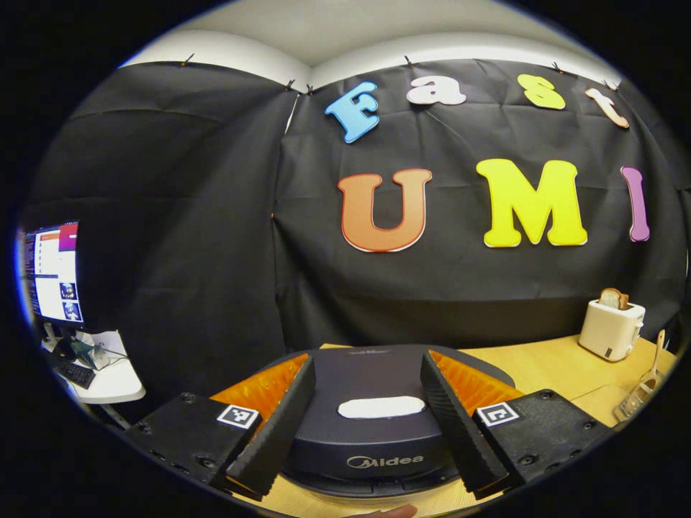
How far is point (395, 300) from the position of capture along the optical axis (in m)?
0.633

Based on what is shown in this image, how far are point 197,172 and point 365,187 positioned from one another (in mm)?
588

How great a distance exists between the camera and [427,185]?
61.2cm

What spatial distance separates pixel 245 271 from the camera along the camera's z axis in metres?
0.725

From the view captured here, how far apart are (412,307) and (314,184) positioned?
1.867 feet

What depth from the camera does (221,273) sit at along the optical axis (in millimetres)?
670

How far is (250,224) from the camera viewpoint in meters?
0.747

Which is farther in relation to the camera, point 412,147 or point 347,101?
point 347,101

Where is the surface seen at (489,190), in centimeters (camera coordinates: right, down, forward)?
(39.4, -22.1, 51.4)

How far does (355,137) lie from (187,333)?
3.147 feet

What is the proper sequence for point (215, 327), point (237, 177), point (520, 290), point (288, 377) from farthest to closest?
point (237, 177) > point (215, 327) > point (520, 290) > point (288, 377)

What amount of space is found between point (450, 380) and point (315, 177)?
31.83 inches

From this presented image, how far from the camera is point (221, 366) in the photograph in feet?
2.053

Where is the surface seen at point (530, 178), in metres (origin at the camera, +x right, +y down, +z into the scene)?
(0.503, -0.260, 0.438)

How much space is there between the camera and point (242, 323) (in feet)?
2.291

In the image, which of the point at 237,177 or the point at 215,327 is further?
the point at 237,177

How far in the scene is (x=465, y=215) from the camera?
1.829 feet

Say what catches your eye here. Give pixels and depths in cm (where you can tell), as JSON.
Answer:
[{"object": "white toaster", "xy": [610, 329]}, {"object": "monitor", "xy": [51, 273]}, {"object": "wooden spoon", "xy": [656, 357]}, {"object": "wooden table", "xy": [546, 363], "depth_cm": 33.9}, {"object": "white oval button", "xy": [380, 407]}, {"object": "small white side table", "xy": [111, 378]}]
